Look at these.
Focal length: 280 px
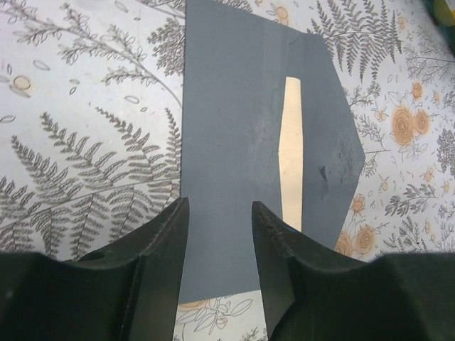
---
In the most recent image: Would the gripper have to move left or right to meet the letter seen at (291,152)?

right

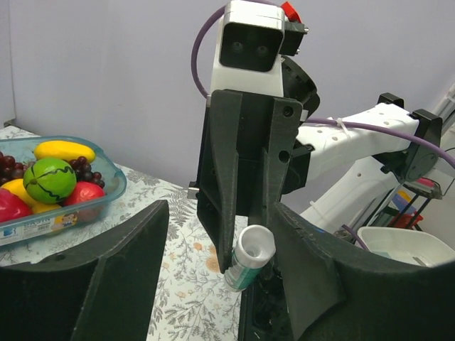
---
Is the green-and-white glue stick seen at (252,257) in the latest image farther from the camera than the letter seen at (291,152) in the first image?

no

